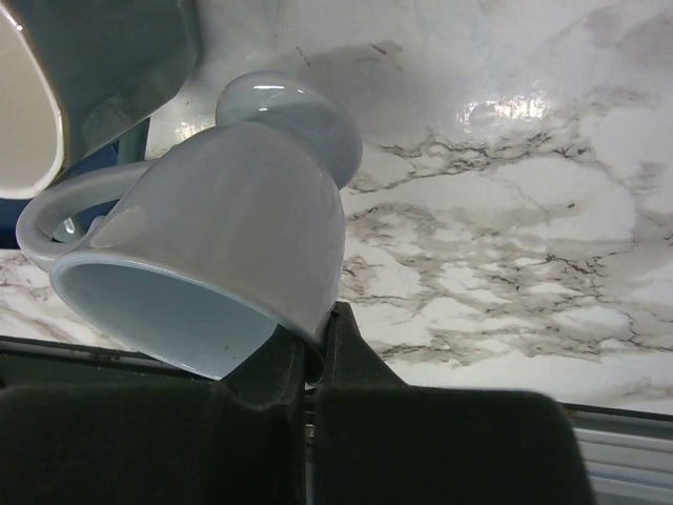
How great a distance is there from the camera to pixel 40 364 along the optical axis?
1.553ft

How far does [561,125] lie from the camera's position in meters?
0.197

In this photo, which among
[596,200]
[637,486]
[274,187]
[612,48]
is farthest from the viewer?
[637,486]

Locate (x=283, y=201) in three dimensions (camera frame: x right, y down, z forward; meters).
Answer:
(-0.016, -0.015, 0.118)

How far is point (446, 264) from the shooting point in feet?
0.855

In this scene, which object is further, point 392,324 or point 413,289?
point 392,324

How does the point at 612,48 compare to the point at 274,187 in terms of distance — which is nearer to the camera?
the point at 274,187

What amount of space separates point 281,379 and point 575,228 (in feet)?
0.684

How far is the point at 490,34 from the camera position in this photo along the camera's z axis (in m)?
0.180

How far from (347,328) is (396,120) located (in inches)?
5.40

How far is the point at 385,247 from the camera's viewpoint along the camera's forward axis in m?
0.264

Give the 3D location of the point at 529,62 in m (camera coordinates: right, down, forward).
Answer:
(0.085, -0.086, 0.183)

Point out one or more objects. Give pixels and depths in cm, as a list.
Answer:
- mug [231, 231]: 10.4 cm

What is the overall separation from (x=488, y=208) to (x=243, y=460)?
0.699 feet

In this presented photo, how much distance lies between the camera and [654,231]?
0.218 m

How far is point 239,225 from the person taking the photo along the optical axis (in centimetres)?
10.6

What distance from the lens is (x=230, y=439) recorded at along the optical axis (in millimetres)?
42

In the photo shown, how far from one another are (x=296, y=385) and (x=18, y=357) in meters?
0.549
